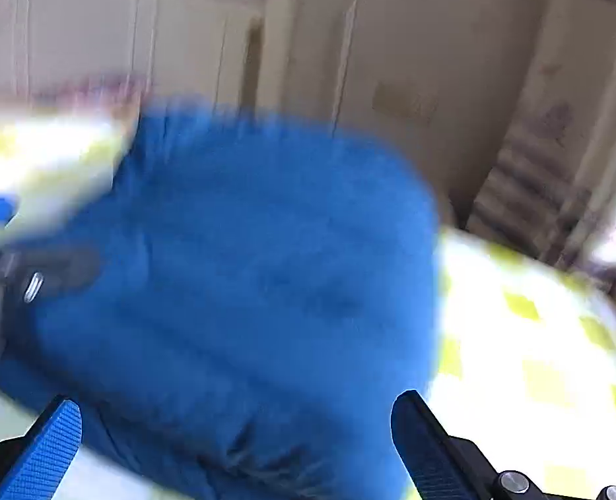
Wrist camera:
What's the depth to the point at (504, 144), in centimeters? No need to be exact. About 90 centimeters
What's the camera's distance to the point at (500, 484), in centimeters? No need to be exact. About 7 centimeters
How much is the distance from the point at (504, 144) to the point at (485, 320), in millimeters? About 739 millimeters
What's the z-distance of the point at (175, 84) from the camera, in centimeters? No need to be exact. About 127 centimeters
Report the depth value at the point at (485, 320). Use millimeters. About 324 millimeters
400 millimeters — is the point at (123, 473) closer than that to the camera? Yes
